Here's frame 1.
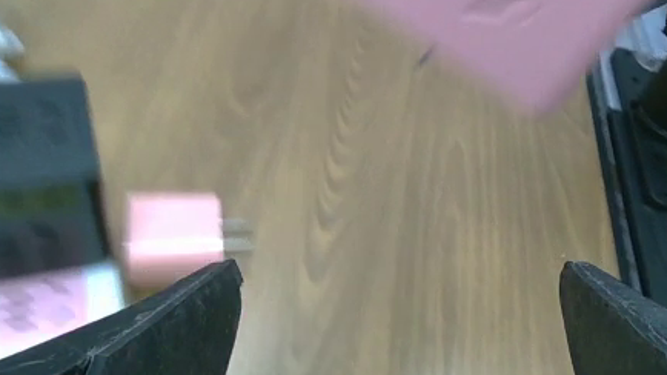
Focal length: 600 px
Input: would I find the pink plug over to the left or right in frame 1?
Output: left
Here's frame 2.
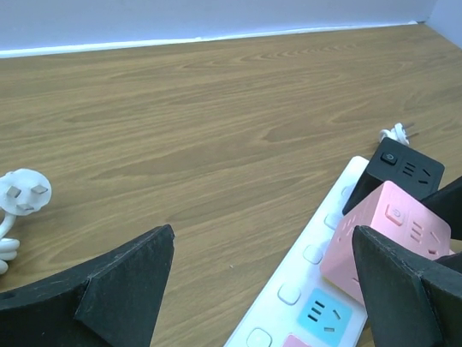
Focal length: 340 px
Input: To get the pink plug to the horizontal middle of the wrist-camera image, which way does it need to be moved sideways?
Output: left
